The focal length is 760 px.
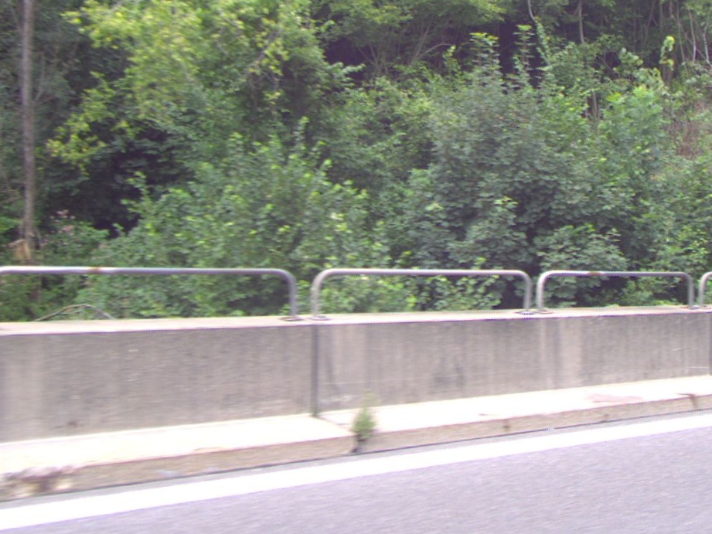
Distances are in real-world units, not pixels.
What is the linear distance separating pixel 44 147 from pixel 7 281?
3.10 meters

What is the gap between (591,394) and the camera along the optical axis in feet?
22.5

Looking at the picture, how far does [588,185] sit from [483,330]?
7325 millimetres

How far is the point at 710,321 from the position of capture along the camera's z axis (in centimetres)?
862

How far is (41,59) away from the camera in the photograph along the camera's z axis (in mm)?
15408

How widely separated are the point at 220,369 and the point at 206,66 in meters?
9.45

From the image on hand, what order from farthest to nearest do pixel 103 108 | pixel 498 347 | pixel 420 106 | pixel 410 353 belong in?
1. pixel 420 106
2. pixel 103 108
3. pixel 498 347
4. pixel 410 353

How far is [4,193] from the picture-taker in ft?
50.6

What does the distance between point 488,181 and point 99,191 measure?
28.8 feet

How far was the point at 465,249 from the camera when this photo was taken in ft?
40.2

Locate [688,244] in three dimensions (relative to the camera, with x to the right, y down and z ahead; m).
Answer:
(6.14, -0.40, 14.05)

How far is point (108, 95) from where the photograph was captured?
1657 cm

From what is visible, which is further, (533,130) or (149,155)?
(149,155)

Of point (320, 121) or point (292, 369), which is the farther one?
point (320, 121)

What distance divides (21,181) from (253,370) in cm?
1147

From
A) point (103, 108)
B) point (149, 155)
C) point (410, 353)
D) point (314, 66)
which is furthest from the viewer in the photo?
point (149, 155)

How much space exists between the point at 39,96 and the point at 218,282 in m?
7.20

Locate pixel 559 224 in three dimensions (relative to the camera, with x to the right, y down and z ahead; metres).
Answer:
(3.33, -0.67, 12.44)

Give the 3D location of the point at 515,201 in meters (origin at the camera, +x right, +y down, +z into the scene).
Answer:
(2.81, -1.11, 13.38)

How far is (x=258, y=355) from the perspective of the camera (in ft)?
19.3

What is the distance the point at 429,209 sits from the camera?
43.6ft

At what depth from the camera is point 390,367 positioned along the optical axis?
21.2 ft

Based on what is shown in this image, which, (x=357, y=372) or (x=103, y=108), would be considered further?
(x=103, y=108)
